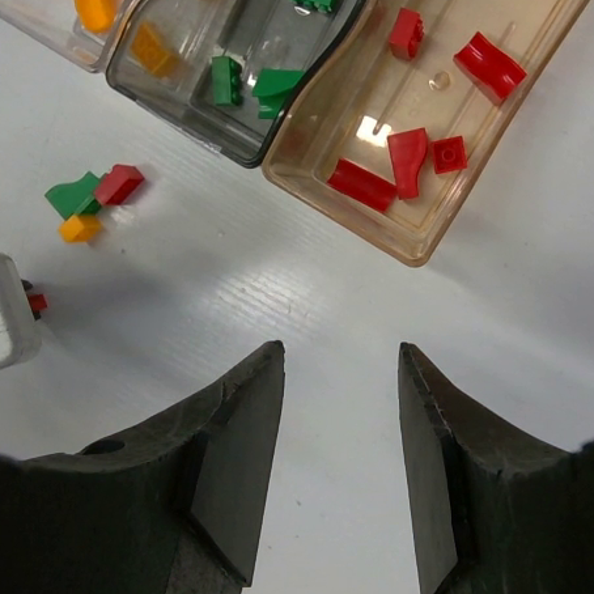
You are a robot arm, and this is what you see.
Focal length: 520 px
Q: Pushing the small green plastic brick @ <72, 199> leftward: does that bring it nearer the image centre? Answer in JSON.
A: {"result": "no"}
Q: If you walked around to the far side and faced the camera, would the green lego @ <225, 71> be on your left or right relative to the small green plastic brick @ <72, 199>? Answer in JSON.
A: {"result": "left"}
